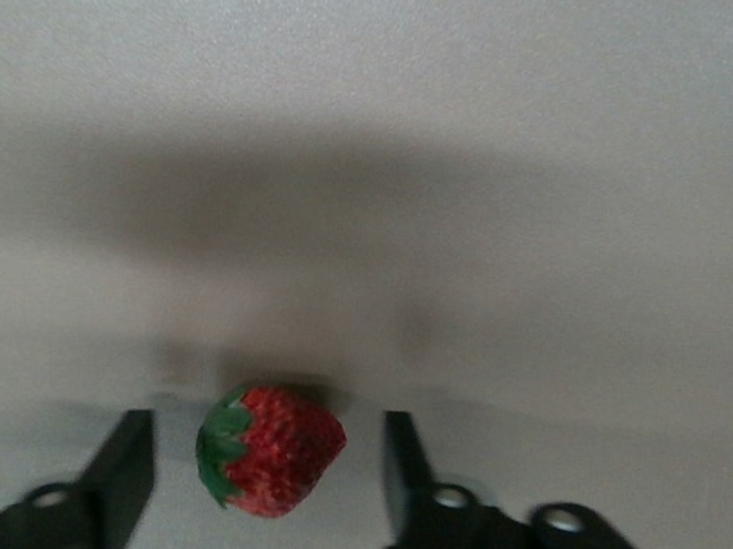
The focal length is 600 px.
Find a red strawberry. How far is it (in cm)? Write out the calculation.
Position in the image: (267, 445)
Opposite edges: (221, 503), (300, 398)
Size in pixels = √((300 − 221)² + (503 − 398)²) = 131 px
Real size ≈ 3.1 cm
Depth = focal length × real size / size in pixels = 600 × 3.1 / 131 = 14.2 cm
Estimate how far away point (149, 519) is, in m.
0.17
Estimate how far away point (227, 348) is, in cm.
15.7
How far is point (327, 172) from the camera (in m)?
0.15
